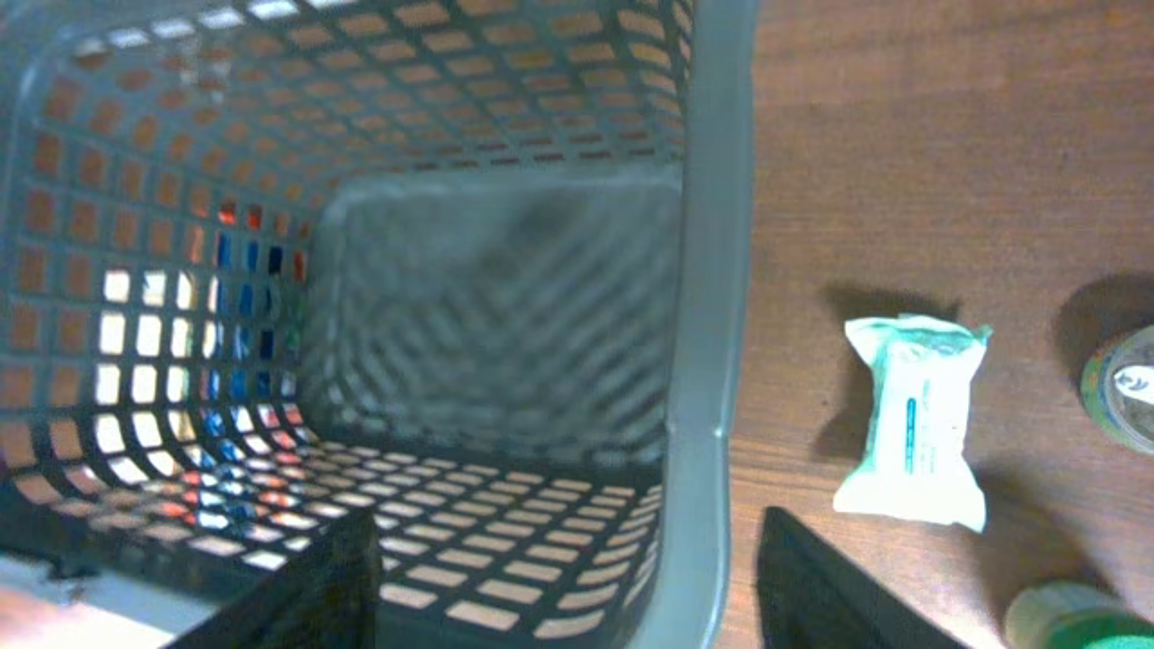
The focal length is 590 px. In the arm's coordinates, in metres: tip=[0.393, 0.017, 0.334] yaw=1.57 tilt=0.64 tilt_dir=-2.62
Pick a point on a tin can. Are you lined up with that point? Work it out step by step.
Tin can: pixel (1120, 413)
Where the gripper would land if lowered straight down: (656, 483)
Gap right in the picture ≈ 0.202 m
Gap up in the picture ≈ 0.013 m
Picture right, in the arm's axes = (cos(yaw), sin(yaw)) = (cos(1.57), sin(1.57)) = (0.001, 1.000)
Picture up, in the arm's axes = (-sin(yaw), cos(yaw)) = (-1.000, 0.001)
Move = gap right * picture right + gap up * picture up = 0.202 * (0.001, 1.000) + 0.013 * (-1.000, 0.001) = (-0.013, 0.202) m
New position = tip + move = (0.393, 0.017) + (-0.013, 0.202) = (0.380, 0.219) m
Length of the move = sqrt((-0.013)^2 + 0.202^2) = 0.202 m
Lined up (within 0.02 m)? 0.202 >= 0.02, so no
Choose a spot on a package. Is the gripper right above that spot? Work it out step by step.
Package: pixel (911, 484)
Where the gripper would land if lowered straight down: (656, 483)
Gap right in the picture ≈ 0.098 m
Gap up in the picture ≈ -0.029 m
Picture right, in the arm's axes = (cos(yaw), sin(yaw)) = (cos(1.57), sin(1.57)) = (0.001, 1.000)
Picture up, in the arm's axes = (-sin(yaw), cos(yaw)) = (-1.000, 0.001)
Move = gap right * picture right + gap up * picture up = 0.098 * (0.001, 1.000) + (-0.029) * (-1.000, 0.001) = (0.029, 0.098) m
New position = tip + move = (0.393, 0.017) + (0.029, 0.098) = (0.422, 0.115) m
Length of the move = sqrt(0.029^2 + 0.098^2) = 0.102 m
Lined up (within 0.02 m)? 0.102 >= 0.02, so no
